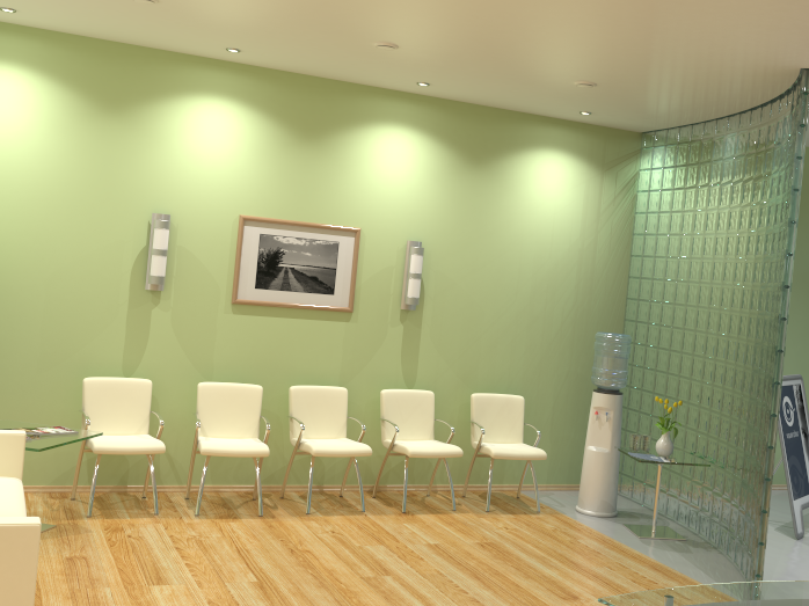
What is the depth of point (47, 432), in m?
6.61
